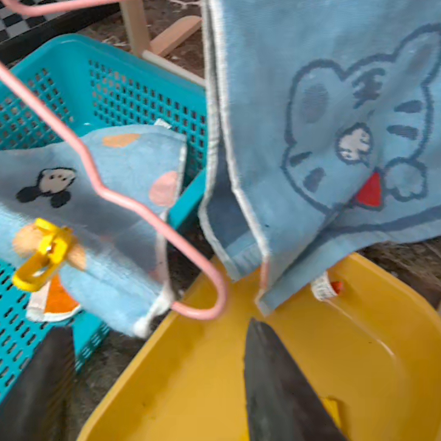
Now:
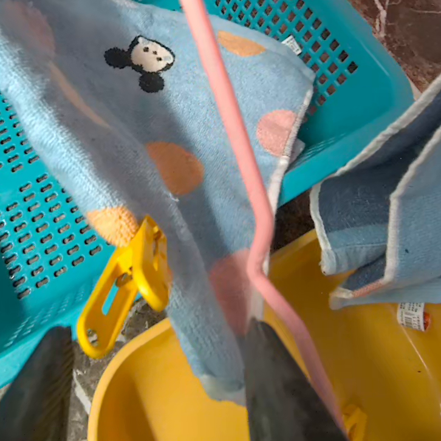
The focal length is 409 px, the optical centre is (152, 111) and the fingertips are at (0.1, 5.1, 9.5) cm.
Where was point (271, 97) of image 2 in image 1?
[154, 166]
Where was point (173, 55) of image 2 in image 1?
[74, 171]
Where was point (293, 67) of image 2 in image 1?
[164, 137]
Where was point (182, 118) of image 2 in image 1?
[90, 208]
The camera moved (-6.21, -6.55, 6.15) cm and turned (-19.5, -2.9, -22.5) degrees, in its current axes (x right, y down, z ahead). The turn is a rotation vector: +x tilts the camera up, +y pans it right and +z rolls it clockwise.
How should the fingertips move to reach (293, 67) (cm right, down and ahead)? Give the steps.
Same point in image 1: (164, 137)
Lens distortion: small
With the camera's turn undone = (164, 137) rotated by (19.5, 2.9, 22.5) degrees = (202, 5)
Disparity in x = 202 − 293 = -91 px
Pixels from centre = 202 − 152 = 50 px
Depth = (focal length × move right − pixels from centre × move ahead) ÷ disparity = (409 × (-6.21) − 50 × 6.15) ÷ (-91) = (-2539.89 − 307.5) ÷ (-91) = -2847.39 ÷ (-91) = 31.3 cm
Right of the camera ≈ 10.8 cm
Down from the camera ≈ -3.2 cm
Offset = (right, down, depth) − fingertips = (10.8, -3.2, 31.3) − (0.1, 5.1, 9.5) = (10.7, -8.3, 21.8) cm
Is that point where the fingertips would close? no
